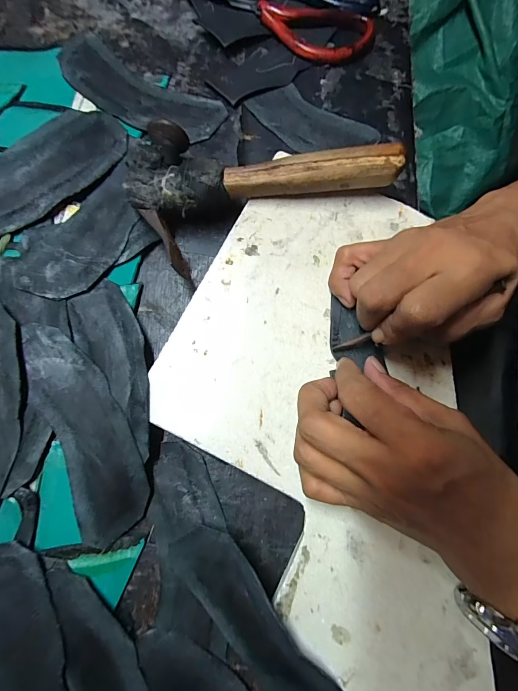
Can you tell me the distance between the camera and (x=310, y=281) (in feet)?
0.796

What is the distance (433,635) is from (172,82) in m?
0.443

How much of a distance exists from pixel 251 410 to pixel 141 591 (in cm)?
13.5

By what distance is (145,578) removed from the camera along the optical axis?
0.224 metres

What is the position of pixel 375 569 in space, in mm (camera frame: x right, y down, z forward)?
(69, 132, 204)

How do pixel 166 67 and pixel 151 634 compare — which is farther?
pixel 166 67

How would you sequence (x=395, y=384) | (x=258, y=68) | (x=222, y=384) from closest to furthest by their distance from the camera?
(x=395, y=384) < (x=222, y=384) < (x=258, y=68)

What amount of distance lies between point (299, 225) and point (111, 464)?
20.7 centimetres

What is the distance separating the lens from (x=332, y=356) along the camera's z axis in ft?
0.758

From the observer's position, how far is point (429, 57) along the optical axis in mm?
743

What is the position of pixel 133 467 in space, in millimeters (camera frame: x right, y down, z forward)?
(-80, 77, 221)

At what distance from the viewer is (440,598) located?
20.1 centimetres

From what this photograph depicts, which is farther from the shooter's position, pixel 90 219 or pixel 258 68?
pixel 258 68

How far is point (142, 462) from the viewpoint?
222 mm

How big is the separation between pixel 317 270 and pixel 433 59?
823 mm

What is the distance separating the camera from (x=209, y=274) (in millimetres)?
244

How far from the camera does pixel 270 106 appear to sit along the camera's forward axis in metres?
0.296

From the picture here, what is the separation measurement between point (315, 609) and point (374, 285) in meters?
0.188

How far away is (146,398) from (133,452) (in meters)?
0.035

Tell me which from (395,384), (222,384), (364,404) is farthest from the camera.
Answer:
(222,384)

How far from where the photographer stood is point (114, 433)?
0.728 ft

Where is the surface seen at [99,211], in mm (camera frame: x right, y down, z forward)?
(-121, -102, 262)
